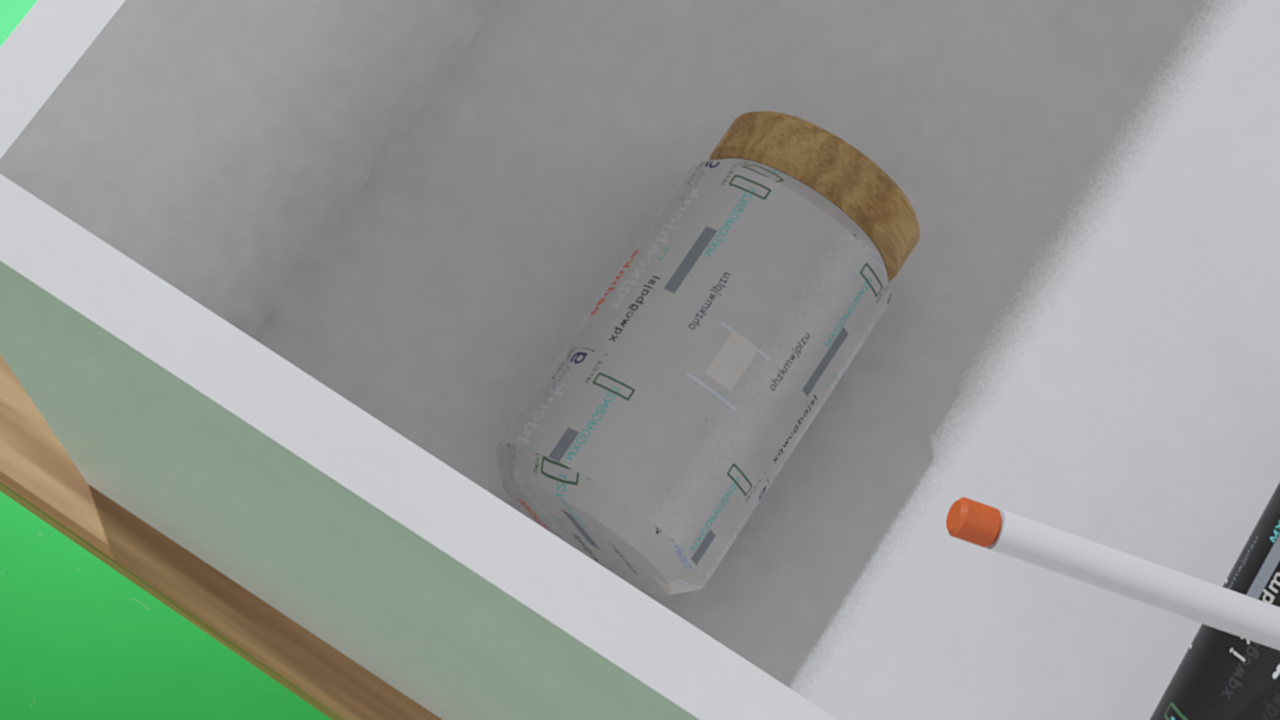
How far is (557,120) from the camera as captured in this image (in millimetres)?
675

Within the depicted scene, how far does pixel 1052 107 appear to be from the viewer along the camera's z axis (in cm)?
68.4

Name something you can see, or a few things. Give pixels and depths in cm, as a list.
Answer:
- jar (710, 352): 59.5 cm

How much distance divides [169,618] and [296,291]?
2.322ft

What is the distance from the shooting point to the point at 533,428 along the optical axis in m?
0.598

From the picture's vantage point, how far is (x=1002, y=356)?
663mm

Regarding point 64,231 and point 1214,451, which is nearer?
point 64,231

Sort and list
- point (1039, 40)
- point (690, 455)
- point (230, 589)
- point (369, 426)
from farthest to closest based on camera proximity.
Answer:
point (1039, 40), point (230, 589), point (690, 455), point (369, 426)

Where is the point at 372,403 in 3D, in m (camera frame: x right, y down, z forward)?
(-0.069, 0.011, 0.650)

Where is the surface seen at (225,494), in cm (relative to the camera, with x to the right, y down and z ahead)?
(-8.5, 2.8, 51.3)

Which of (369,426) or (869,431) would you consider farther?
(869,431)

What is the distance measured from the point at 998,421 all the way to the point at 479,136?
158 mm

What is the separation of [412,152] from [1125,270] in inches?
7.63

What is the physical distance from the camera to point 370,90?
0.619 m

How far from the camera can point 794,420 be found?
1.997 ft

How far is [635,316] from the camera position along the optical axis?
60.2 cm

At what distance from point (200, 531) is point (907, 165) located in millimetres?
217

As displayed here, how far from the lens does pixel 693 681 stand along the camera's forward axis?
415 mm
